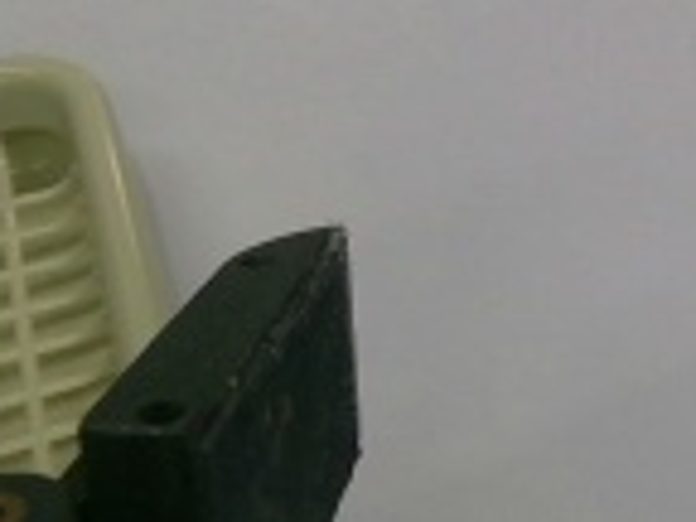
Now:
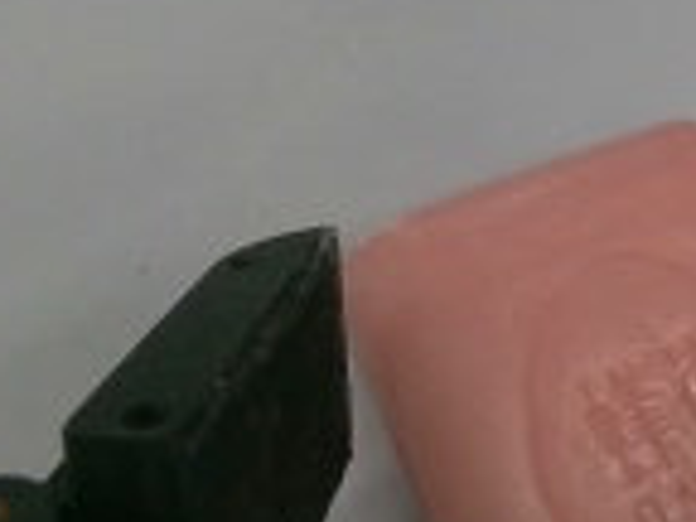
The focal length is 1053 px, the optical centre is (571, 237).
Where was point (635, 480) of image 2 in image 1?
out of view
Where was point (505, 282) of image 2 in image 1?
out of view
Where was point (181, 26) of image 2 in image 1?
out of view
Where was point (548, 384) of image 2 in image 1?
out of view
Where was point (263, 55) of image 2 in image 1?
out of view
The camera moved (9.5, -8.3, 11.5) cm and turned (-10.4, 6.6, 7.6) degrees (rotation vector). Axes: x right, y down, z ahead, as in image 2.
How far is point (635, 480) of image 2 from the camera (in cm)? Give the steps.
Same point in image 1: out of view, so can't triangulate
Depth: about 10.6 cm
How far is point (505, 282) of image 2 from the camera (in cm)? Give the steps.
Same point in image 1: out of view, so can't triangulate
Depth: about 11.7 cm
